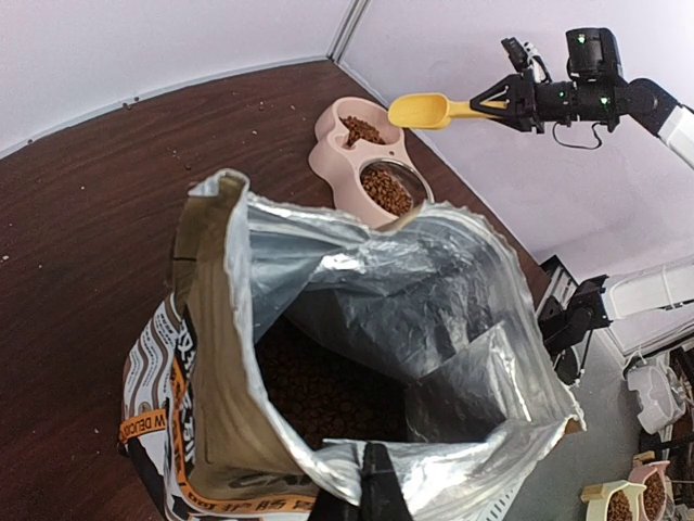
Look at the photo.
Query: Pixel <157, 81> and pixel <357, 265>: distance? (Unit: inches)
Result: Approximately 23.0 in.
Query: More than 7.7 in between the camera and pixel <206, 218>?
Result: Nope.
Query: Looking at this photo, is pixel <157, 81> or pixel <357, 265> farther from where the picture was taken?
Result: Pixel <157, 81>.
